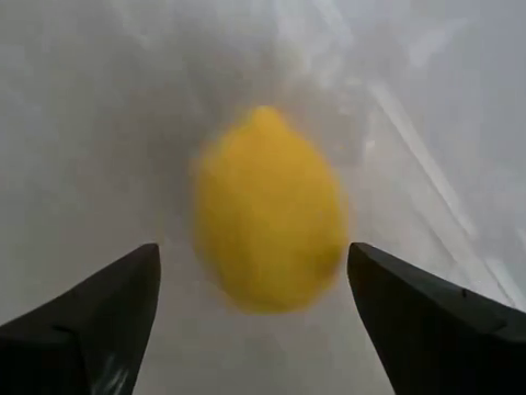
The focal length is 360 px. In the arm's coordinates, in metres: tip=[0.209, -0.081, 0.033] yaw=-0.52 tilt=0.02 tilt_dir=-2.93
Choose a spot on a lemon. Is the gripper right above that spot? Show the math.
Lemon: pixel (269, 211)
Spot straight below the gripper: (254, 241)
Gap right in the image ≈ 0.005 m
Gap up in the image ≈ 0.010 m
Image right, in the arm's axes = (cos(yaw), sin(yaw)) = (cos(-0.52), sin(-0.52)) = (0.868, -0.497)
Image up, in the arm's axes = (-sin(yaw), cos(yaw)) = (0.497, 0.868)
Move = gap right × image right + gap up × image up = 0.005 × (0.868, -0.497) + 0.010 × (0.497, 0.868) = (0.009, 0.006) m
Goal = tip + move = (0.209, -0.081) + (0.009, 0.006) = (0.218, -0.075) m
Length of the move = √(0.009² + 0.006²) = 0.011 m
Lined up (within 0.02 m)? 0.011 < 0.02, so yes
